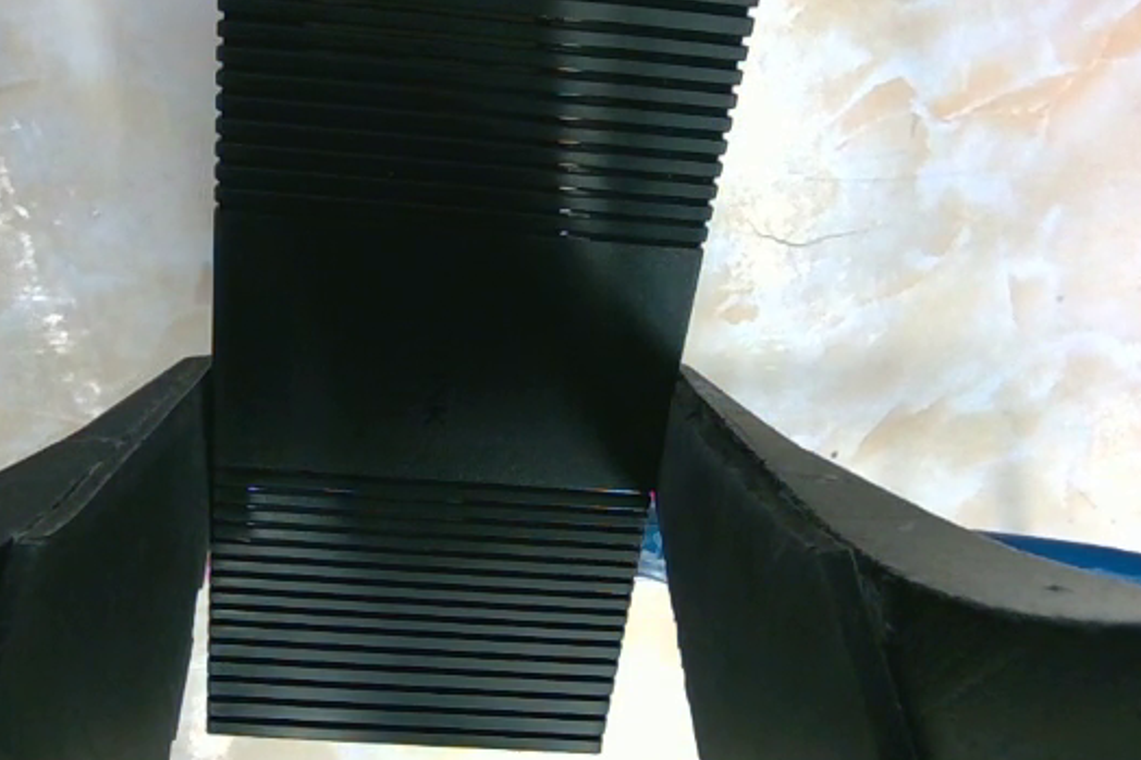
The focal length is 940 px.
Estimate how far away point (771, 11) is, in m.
0.160
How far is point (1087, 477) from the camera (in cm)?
20.5
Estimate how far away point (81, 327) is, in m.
0.166
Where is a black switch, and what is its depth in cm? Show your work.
Pixel: (482, 75)
Opposite edges: (214, 254), (692, 307)
Span in pixels = √((692 − 214)² + (307 − 254)²) = 481 px
Physical span ≈ 6.4 cm
Distance = focal length × physical span / span in pixels = 940 × 6.4 / 481 = 12.5 cm
